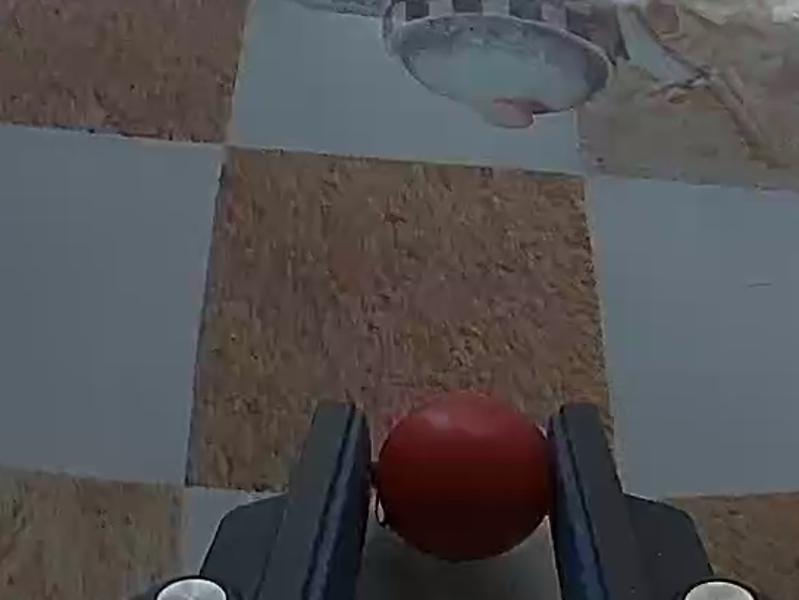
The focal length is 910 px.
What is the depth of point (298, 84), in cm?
16.7
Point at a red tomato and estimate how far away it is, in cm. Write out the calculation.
Location: (461, 463)
Opposite edges: (462, 391), (462, 559)
Size in the image = 559 - 391 = 168 px
Real size ~ 2.0 cm
Distance from the camera = focal length * real size / size in the image = 910 * 2.0 / 168 = 10.8 cm
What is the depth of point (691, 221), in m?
0.17
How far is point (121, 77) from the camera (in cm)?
16.0
